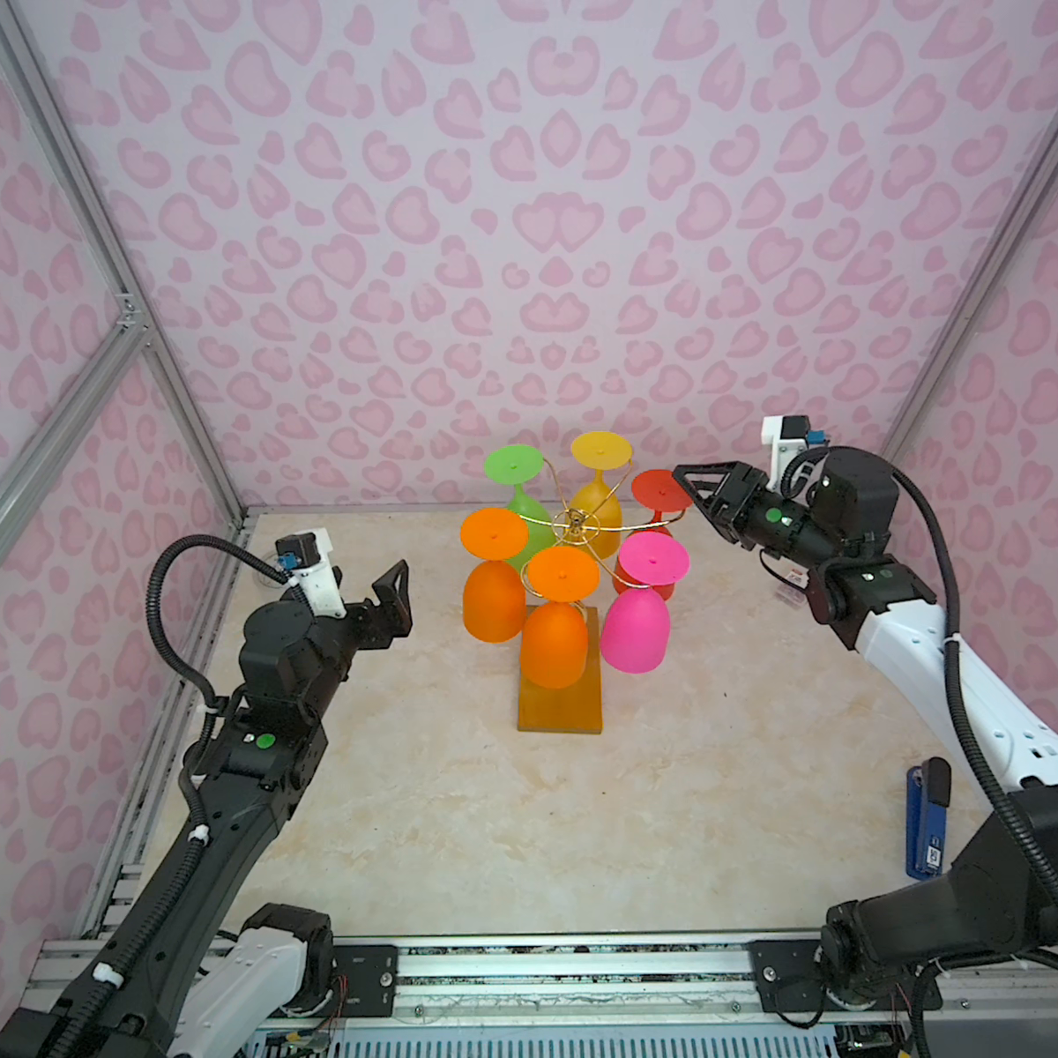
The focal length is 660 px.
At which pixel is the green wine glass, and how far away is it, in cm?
(517, 465), 82.3 cm
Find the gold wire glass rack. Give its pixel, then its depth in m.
(540, 710), 0.947 m
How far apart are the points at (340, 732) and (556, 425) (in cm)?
60.6
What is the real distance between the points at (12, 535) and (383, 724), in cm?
50.2
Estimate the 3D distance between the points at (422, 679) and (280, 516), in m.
0.454
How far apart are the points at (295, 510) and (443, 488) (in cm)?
28.6
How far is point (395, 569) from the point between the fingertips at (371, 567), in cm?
6.0
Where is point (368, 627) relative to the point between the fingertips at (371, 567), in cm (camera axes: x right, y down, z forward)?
1.6, 6.1, -8.7
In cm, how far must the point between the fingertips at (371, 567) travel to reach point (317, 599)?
11.4
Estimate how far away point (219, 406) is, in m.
1.088
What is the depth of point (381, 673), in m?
1.011
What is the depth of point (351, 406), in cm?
109.9
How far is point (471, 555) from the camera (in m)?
0.714
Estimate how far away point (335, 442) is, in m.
1.150
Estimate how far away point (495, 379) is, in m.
1.066
